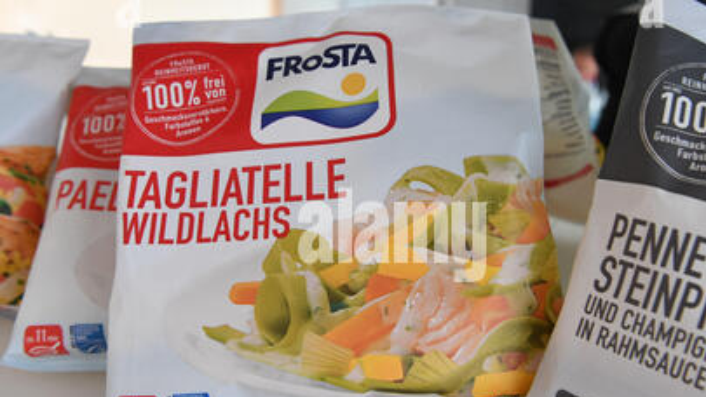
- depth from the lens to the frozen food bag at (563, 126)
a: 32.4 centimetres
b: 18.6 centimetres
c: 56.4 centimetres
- c
